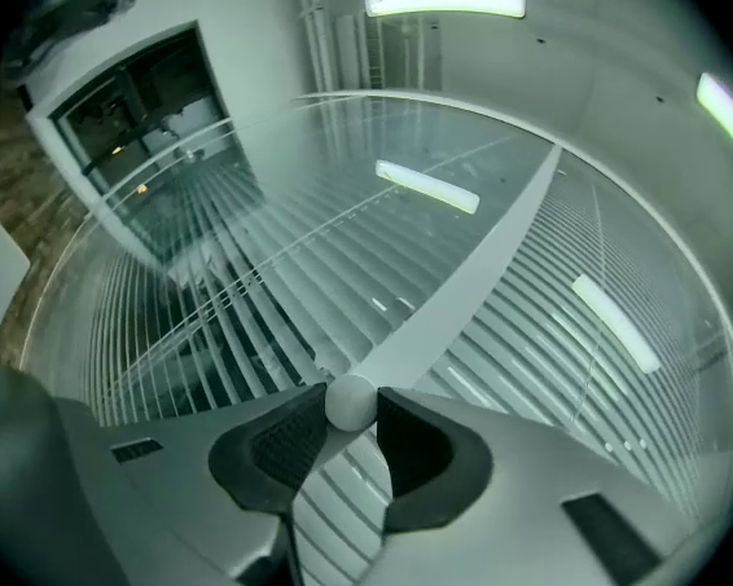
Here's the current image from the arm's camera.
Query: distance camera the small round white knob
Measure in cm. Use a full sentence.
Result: The camera sees the small round white knob at a depth of 8.8 centimetres.
